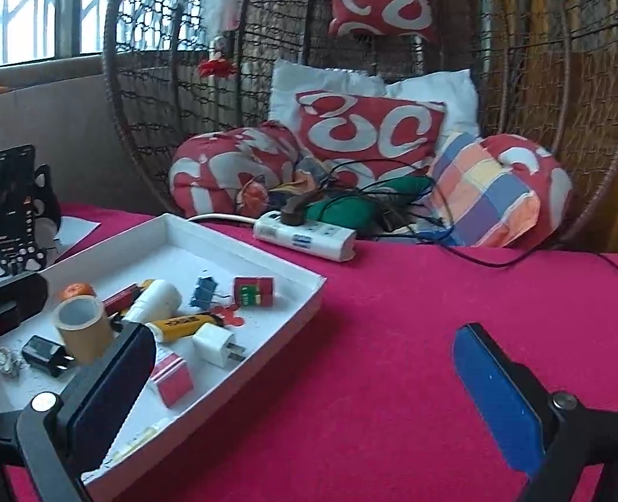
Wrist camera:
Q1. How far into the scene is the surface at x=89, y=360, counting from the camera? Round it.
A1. 11 inches

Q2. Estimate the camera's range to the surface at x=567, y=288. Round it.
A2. 15 inches

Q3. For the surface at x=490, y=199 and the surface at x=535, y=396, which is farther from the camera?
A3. the surface at x=490, y=199

